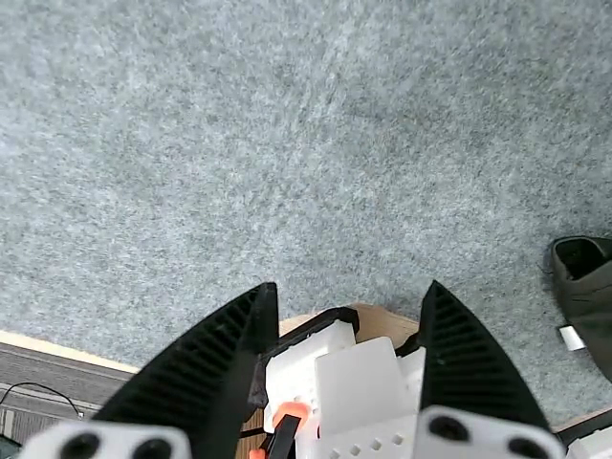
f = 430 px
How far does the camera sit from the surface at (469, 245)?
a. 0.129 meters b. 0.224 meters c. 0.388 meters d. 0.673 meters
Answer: b
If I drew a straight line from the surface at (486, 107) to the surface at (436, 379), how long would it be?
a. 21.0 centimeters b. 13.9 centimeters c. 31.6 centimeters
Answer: b
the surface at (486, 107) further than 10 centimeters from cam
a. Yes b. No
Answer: a
